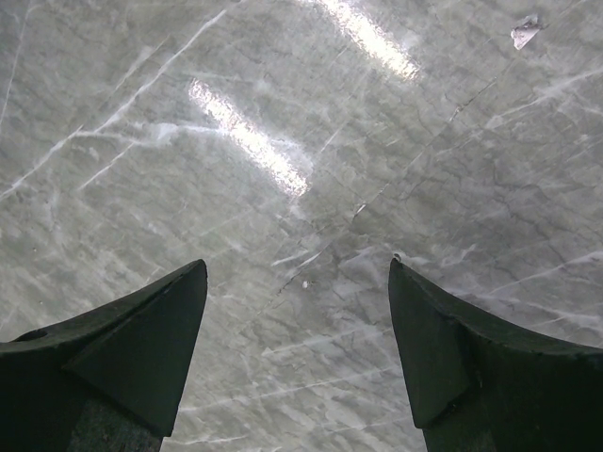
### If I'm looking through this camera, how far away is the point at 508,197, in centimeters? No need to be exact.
17 centimeters

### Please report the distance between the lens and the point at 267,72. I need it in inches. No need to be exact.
8 inches

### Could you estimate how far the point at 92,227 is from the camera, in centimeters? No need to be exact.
25 centimeters

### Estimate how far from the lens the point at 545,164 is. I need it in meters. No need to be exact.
0.17 meters

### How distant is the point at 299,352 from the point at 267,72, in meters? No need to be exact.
0.16 meters

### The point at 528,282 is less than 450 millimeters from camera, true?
Yes

